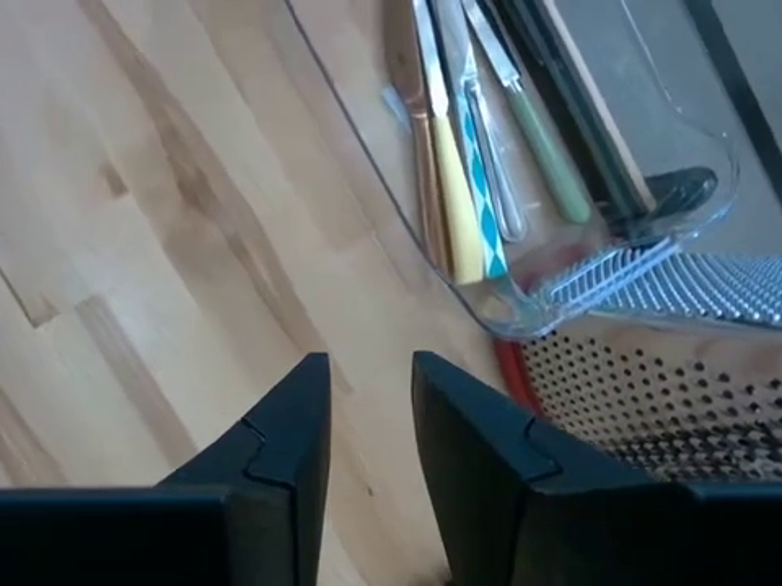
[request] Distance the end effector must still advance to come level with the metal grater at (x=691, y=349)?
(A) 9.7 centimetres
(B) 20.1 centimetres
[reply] A
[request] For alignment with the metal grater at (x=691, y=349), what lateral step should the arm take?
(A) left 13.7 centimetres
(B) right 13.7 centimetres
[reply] B
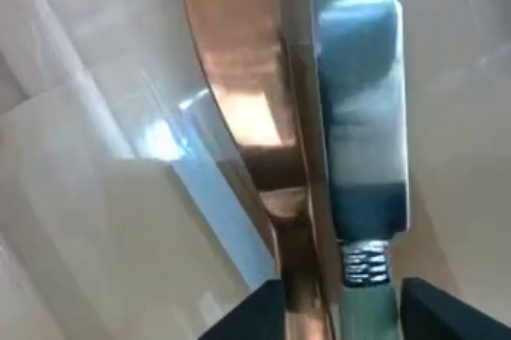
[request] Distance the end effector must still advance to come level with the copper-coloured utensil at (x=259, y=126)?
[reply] 1.3 centimetres
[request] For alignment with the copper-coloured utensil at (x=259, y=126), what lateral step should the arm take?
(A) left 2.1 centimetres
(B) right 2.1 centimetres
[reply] A
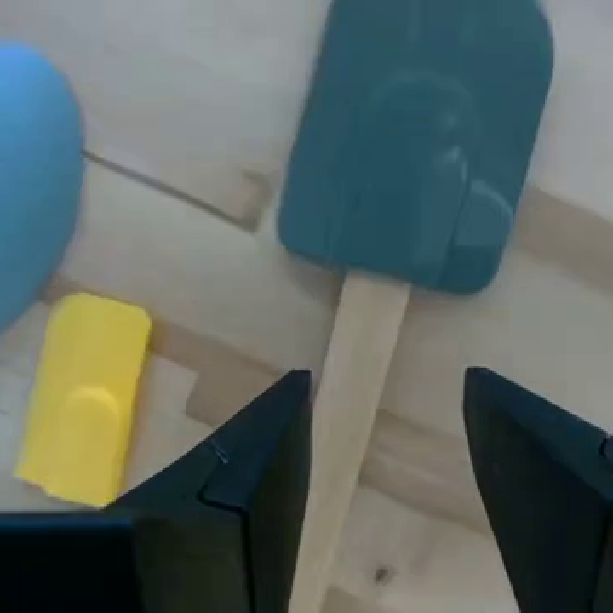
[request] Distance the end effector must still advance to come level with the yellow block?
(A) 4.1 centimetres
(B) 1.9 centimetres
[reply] A
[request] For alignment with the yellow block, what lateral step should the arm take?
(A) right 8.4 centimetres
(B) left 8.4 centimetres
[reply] B
